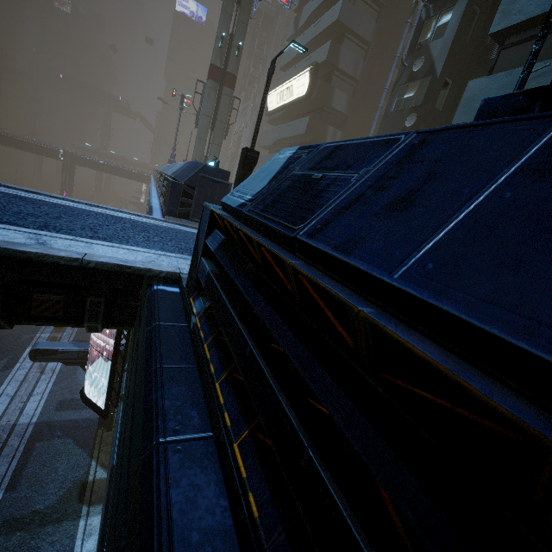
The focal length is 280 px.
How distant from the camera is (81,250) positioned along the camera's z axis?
404 cm

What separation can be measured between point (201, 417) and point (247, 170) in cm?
983

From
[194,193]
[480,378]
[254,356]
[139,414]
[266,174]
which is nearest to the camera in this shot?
[480,378]

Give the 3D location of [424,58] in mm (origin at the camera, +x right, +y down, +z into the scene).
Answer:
(7492, -10967, 13898)

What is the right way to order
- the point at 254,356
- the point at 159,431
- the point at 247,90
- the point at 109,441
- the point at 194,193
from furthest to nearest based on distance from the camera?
the point at 247,90 → the point at 109,441 → the point at 194,193 → the point at 159,431 → the point at 254,356

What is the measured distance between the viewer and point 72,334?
21.0 metres

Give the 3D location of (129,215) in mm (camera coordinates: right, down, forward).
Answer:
(-4080, -1697, 7703)

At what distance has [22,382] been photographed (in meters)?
15.8

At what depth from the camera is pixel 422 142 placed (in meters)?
1.41

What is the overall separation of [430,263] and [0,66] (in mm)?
108289

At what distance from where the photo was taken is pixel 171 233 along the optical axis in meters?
6.83

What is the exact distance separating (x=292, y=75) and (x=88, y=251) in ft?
103

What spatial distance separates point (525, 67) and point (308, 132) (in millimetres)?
24907

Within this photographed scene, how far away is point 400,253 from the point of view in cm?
95

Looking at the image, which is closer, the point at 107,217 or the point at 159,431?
the point at 159,431

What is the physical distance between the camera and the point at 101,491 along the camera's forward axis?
1182 centimetres

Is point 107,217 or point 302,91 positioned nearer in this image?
point 107,217

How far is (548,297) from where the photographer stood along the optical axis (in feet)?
1.98

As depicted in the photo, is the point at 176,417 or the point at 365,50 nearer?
the point at 176,417

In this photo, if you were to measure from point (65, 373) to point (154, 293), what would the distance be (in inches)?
736

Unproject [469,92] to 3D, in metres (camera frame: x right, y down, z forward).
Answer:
(7.06, -6.69, 10.07)

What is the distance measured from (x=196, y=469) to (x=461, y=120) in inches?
521

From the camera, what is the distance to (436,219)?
965 millimetres
